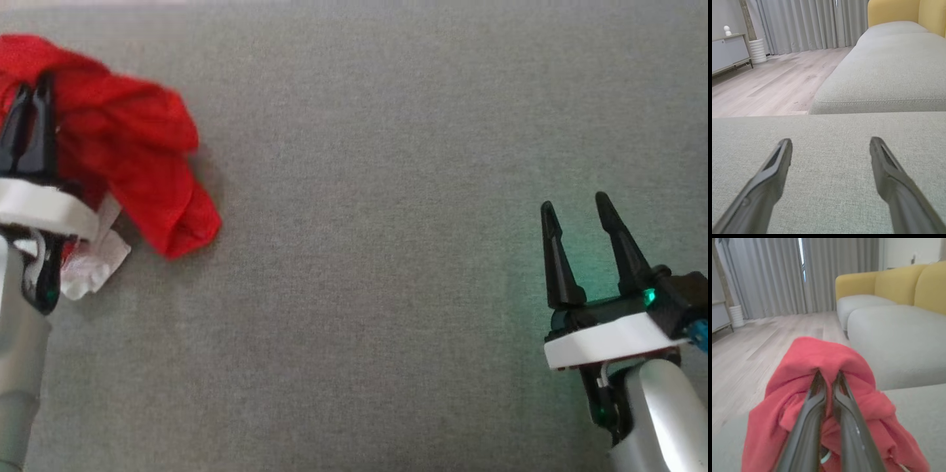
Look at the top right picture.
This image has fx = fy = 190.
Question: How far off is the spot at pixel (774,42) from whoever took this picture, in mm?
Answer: 3780

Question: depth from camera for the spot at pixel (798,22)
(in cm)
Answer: 353.0

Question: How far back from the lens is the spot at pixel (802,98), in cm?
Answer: 154.3

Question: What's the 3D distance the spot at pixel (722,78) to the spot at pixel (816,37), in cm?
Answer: 176.4

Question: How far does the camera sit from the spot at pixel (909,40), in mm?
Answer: 1030

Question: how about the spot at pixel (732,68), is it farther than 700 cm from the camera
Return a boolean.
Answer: False

